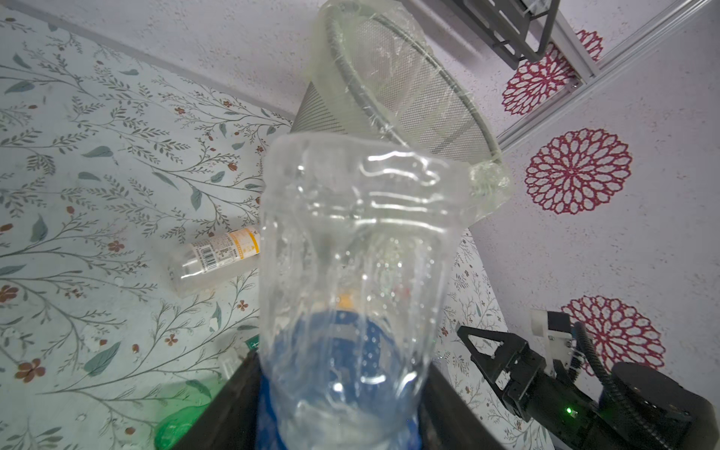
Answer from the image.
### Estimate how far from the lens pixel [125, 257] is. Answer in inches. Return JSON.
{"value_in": 12.2}

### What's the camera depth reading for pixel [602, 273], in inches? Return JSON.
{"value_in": 22.6}

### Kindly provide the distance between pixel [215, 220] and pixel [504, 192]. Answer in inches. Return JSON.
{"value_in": 15.1}

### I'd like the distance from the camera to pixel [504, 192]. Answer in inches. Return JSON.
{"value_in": 10.0}

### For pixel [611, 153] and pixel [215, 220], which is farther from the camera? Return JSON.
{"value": "pixel [611, 153]"}

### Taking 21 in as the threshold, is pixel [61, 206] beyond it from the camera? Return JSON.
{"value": false}

